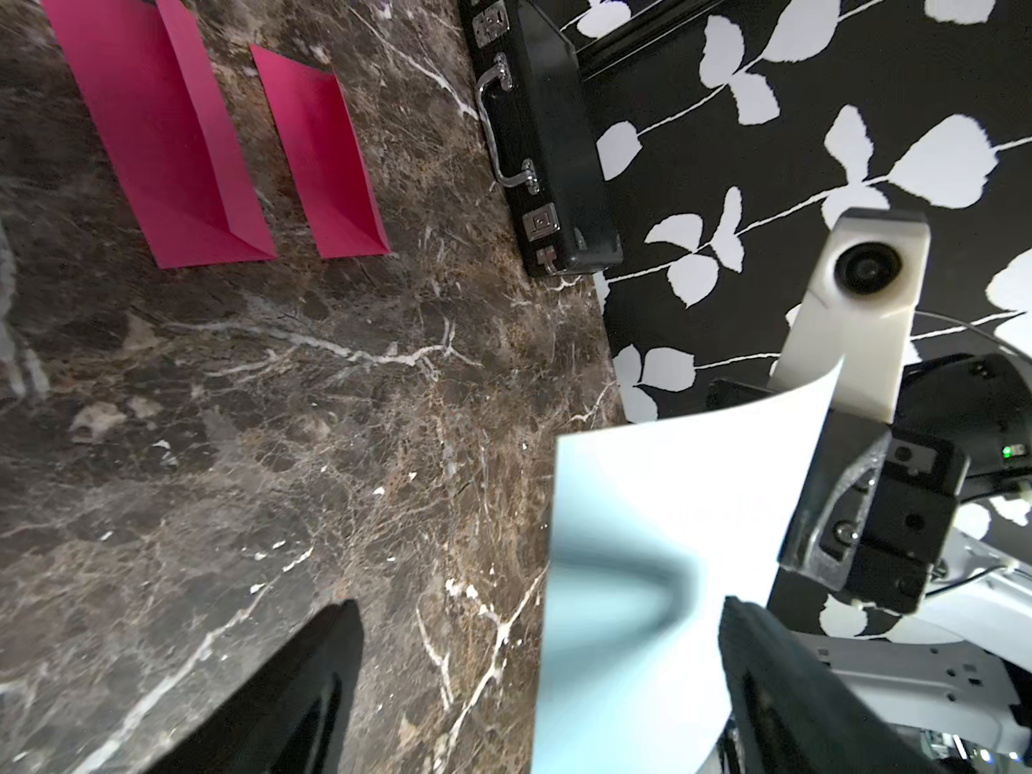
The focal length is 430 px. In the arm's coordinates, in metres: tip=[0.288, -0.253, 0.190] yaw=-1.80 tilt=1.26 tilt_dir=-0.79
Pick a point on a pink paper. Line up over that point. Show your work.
Pink paper: at (135, 52)
Spot straight below the gripper: (179, 616)
Offset right in the picture ≈ -0.090 m
Offset up in the picture ≈ 0.216 m
Picture right, in the arm's axes = (cos(yaw), sin(yaw)) = (cos(-1.80), sin(-1.80)) = (-0.227, -0.974)
Picture up, in the arm's axes = (-sin(yaw), cos(yaw)) = (0.974, -0.227)
Move = offset right · picture right + offset up · picture up = -0.090 · (-0.227, -0.974) + 0.216 · (0.974, -0.227) = (0.231, 0.039) m
Target = tip + move = (0.288, -0.253) + (0.231, 0.039) = (0.519, -0.214) m
Length of the move = √(0.231² + 0.039²) = 0.234 m
Lined up before moving (within 0.02 m)? 0.234 ≥ 0.02, so no
